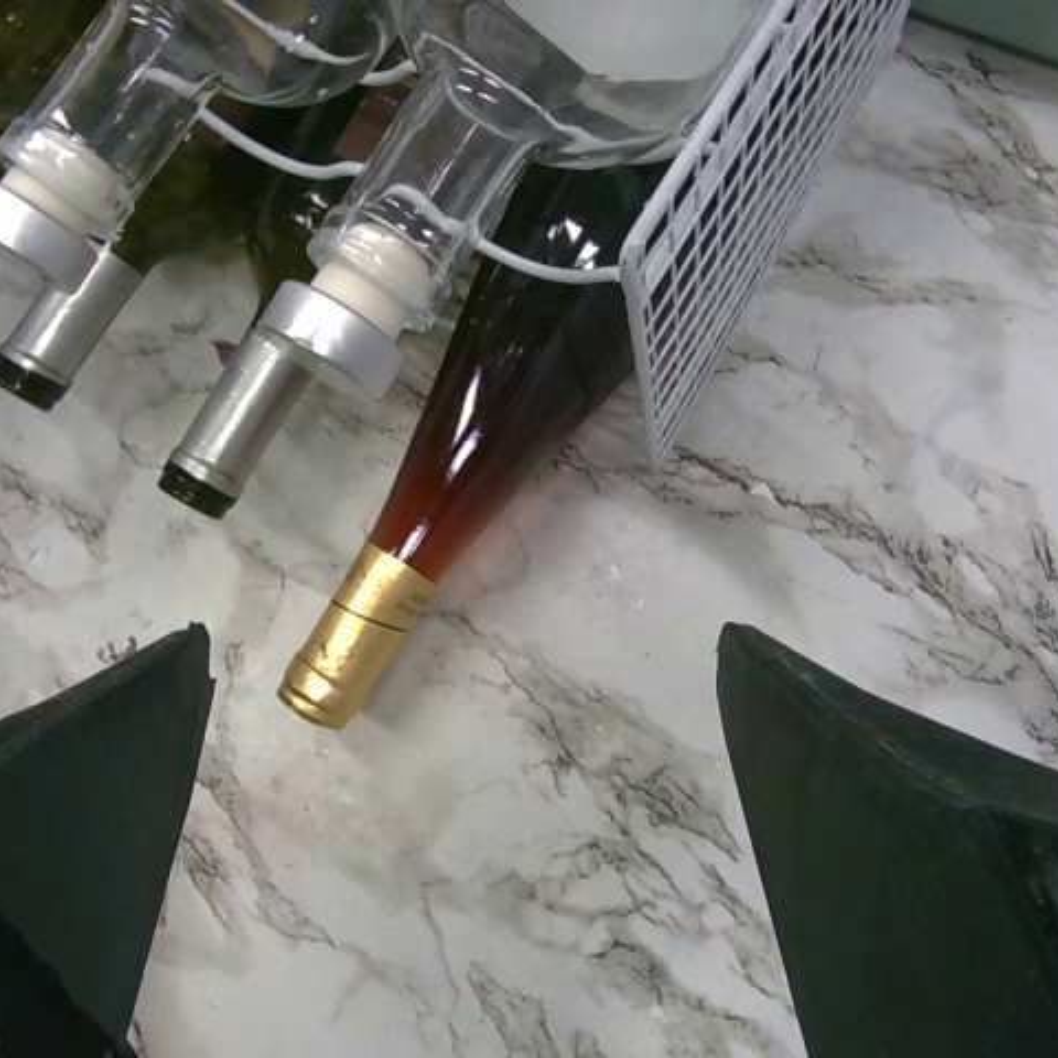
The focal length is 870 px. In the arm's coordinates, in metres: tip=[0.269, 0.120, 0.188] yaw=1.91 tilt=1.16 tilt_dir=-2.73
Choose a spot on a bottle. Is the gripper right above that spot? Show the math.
Bottle: pixel (538, 351)
Spot straight below the gripper: (567, 723)
Gap right in the image ≈ 0.000 m
Gap up in the image ≈ 0.118 m
Image right, in the arm's axes = (cos(yaw), sin(yaw)) = (cos(1.91), sin(1.91)) = (-0.333, 0.943)
Image up, in the arm's axes = (-sin(yaw), cos(yaw)) = (-0.943, -0.333)
Move = gap right · image right + gap up · image up = 0.000 · (-0.333, 0.943) + 0.118 · (-0.943, -0.333) = (-0.111, -0.039) m
New position = tip + move = (0.269, 0.120) + (-0.111, -0.039) = (0.158, 0.081) m
Distance to move = √((-0.111)² + (-0.039)²) = 0.118 m
Lined up (within 0.02 m)? 0.118 ≥ 0.02, so no
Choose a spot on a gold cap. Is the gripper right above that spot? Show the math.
Gold cap: pixel (358, 638)
Spot straight below the gripper: (567, 723)
Gap right in the image ≈ -0.066 m
Gap up in the image ≈ 0.027 m
Image right, in the arm's axes = (cos(yaw), sin(yaw)) = (cos(1.91), sin(1.91)) = (-0.333, 0.943)
Image up, in the arm's axes = (-sin(yaw), cos(yaw)) = (-0.943, -0.333)
Move = gap right · image right + gap up · image up = -0.066 · (-0.333, 0.943) + 0.027 · (-0.943, -0.333) = (-0.003, -0.071) m
New position = tip + move = (0.269, 0.120) + (-0.003, -0.071) = (0.266, 0.049) m
Distance to move = √((-0.003)² + (-0.071)²) = 0.071 m
Lined up (within 0.02 m)? 0.071 ≥ 0.02, so no
